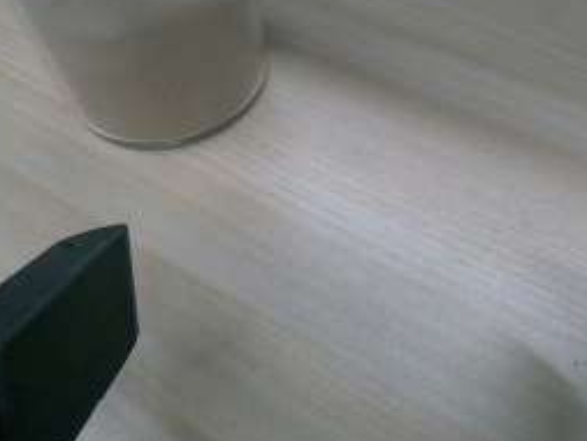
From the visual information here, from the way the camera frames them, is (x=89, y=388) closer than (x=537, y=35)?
Yes

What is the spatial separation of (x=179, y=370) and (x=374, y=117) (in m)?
0.101

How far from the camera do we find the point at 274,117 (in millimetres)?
174

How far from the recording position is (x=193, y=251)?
14.8 centimetres

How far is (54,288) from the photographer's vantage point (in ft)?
0.217

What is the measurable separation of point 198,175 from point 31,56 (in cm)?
9.2

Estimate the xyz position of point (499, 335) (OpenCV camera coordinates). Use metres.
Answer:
(0.054, 0.030, 0.129)

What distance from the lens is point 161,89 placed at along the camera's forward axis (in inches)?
5.97

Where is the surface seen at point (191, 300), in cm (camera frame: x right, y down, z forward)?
(-2.8, 2.2, 14.1)

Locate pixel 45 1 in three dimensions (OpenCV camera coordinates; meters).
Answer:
(-0.063, -0.056, 0.130)

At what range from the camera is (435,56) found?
18.6 centimetres

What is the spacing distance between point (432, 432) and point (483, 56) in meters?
0.136

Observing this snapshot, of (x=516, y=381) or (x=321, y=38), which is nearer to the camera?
(x=516, y=381)

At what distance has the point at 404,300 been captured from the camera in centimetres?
13.6

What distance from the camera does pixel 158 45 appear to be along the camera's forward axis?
0.461ft

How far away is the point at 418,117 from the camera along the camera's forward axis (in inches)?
6.70

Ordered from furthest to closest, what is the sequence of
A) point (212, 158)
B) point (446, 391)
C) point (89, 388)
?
1. point (212, 158)
2. point (446, 391)
3. point (89, 388)

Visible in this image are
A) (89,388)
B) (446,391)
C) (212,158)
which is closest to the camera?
(89,388)

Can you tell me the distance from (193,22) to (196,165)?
0.149 feet

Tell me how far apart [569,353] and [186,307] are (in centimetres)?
10.1

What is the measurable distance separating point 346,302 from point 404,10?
5.08 inches

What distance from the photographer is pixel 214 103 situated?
0.163 metres
